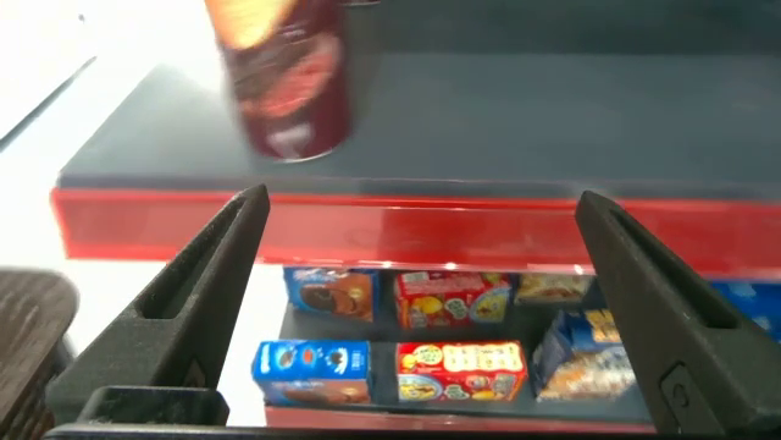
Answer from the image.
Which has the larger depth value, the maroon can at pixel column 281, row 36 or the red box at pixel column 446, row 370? red box
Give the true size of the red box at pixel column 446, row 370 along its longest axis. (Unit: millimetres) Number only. 158
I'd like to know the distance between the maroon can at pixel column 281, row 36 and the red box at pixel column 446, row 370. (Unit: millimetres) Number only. 419
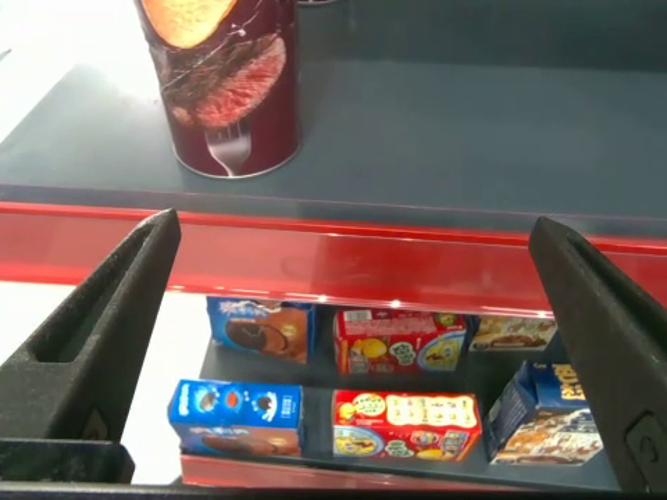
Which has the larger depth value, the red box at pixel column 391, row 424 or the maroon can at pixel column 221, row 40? red box
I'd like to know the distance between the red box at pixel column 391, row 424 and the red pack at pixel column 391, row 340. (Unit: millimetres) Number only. 111
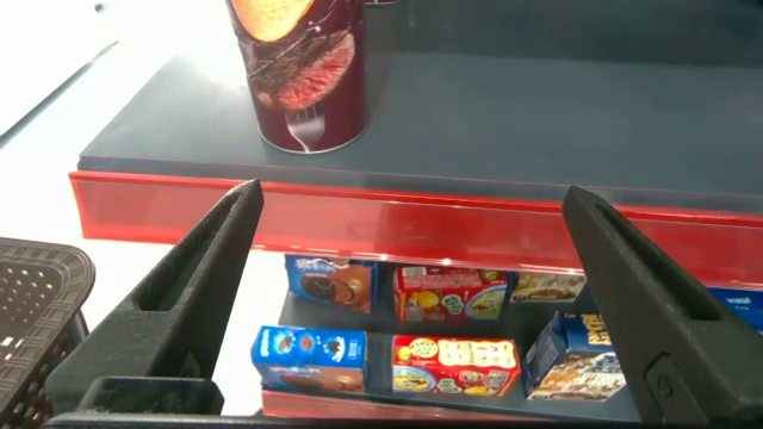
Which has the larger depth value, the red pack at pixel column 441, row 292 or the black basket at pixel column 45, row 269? red pack
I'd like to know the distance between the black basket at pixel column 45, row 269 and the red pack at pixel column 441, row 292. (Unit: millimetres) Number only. 443
